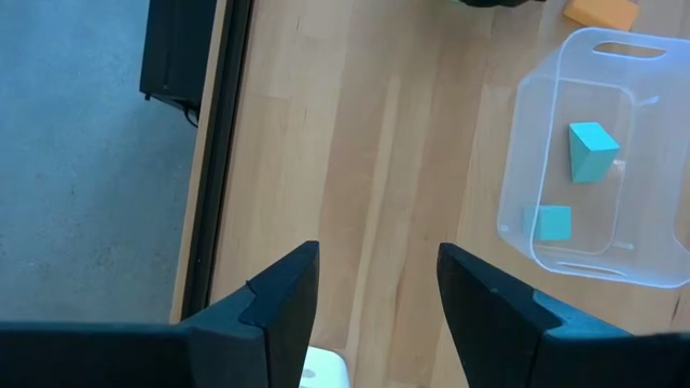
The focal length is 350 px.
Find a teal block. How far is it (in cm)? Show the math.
Location: (595, 149)
Opposite edges: (593, 122), (596, 180)
Apparent size = √((596 - 593)² + (180 - 122)²) = 58 px
Physical size ≈ 5.8 cm
Distance from the camera = focal length × physical size / apparent size = 350 × 5.8 / 58 = 35.0 cm
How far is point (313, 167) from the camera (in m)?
0.355
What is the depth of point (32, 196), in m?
1.182
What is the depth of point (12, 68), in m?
1.177
